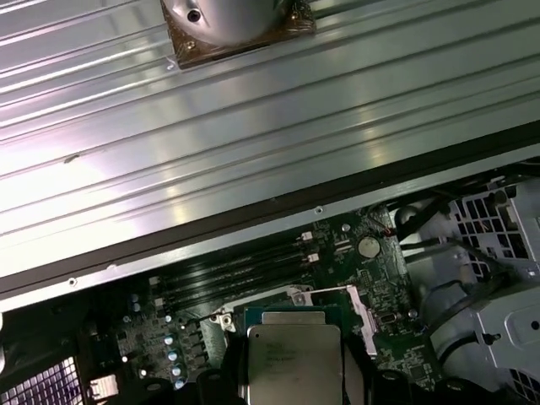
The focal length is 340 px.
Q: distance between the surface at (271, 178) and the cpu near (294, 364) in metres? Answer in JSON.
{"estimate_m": 0.238}
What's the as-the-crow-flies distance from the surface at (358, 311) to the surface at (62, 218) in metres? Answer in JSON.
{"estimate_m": 0.325}
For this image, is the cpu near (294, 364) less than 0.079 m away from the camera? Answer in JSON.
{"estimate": false}
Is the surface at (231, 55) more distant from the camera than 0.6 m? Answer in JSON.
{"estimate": false}
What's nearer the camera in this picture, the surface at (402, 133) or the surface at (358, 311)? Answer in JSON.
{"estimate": "surface at (358, 311)"}
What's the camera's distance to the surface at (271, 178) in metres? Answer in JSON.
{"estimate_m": 0.365}
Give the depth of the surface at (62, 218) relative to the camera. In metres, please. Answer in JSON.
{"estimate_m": 0.368}
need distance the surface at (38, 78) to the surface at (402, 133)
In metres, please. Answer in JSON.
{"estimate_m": 0.422}
